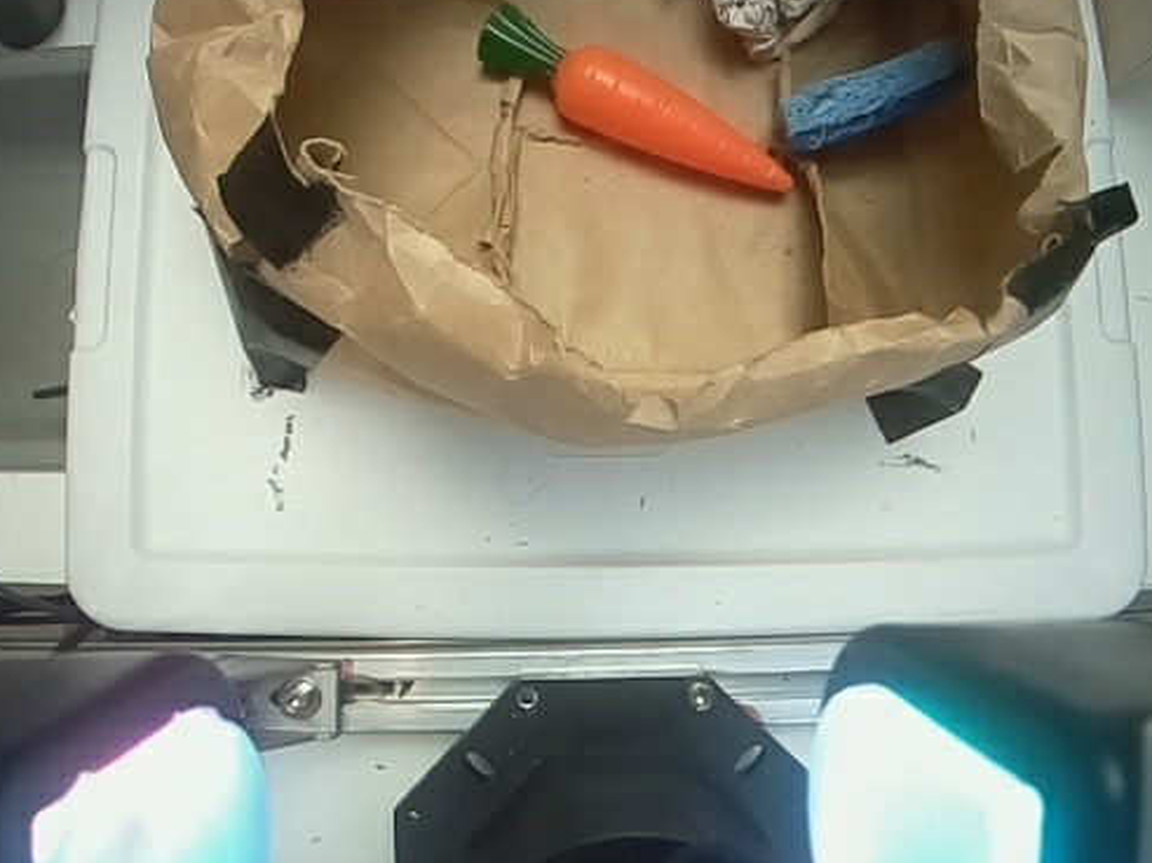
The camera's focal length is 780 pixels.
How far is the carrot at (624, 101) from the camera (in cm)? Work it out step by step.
Real size: about 12.8 cm
Edges: (484, 31), (791, 184)
Size in the image = sqrt((791 - 484)^2 + (184 - 31)^2) = 343 px
Depth = focal length * real size / size in the image = 780 * 12.8 / 343 = 29.1 cm
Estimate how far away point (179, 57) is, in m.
0.19
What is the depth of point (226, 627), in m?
0.29
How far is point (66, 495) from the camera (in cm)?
29.6
